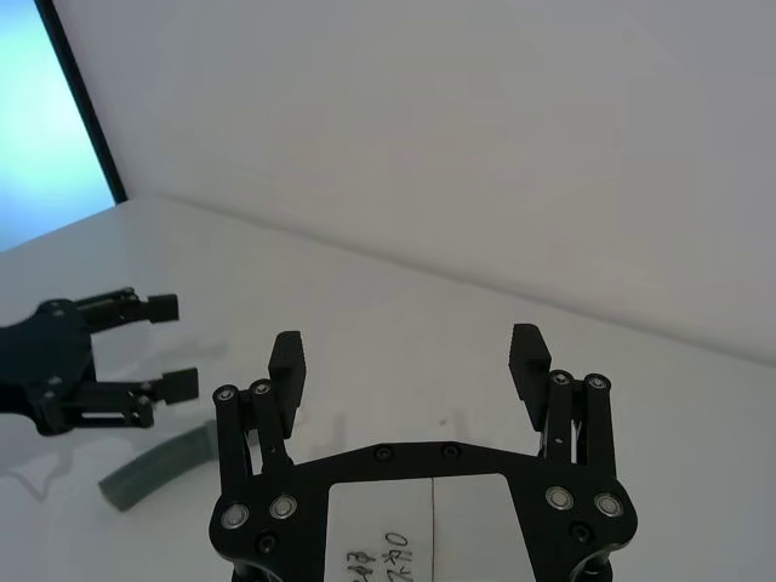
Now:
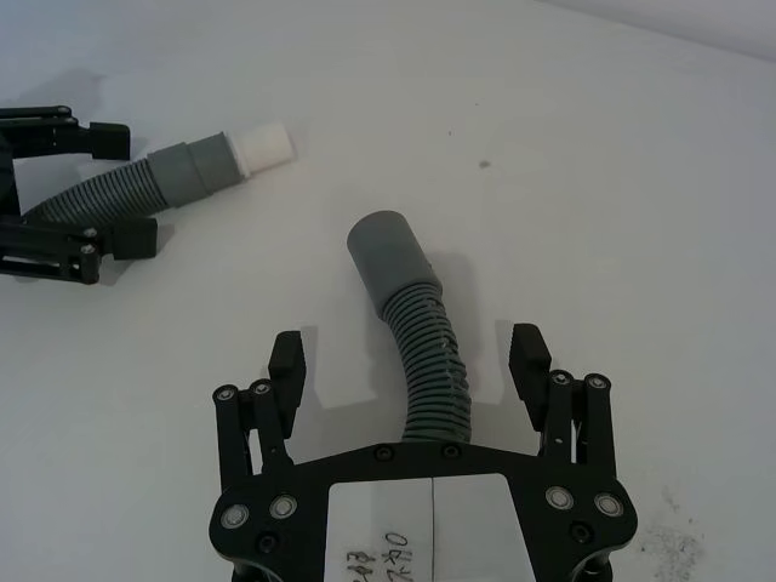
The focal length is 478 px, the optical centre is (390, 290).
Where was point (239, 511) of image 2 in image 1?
on the gripper
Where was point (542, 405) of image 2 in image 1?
on the gripper
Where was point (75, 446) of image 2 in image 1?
out of view
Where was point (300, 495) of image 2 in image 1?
on the gripper
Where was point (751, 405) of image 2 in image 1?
out of view
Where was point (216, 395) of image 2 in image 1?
on the gripper
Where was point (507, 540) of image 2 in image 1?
on the gripper
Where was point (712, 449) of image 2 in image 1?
out of view
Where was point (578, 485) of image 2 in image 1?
on the gripper
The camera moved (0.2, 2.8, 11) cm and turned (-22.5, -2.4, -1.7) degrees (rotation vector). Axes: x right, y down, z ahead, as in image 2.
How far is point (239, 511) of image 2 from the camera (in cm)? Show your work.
Same point in image 1: it moves with the camera, so can't triangulate
Depth by eye ≈ 10.2 cm
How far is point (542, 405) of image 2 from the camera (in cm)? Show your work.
Same point in image 1: it moves with the camera, so can't triangulate
Depth by eye ≈ 14.9 cm
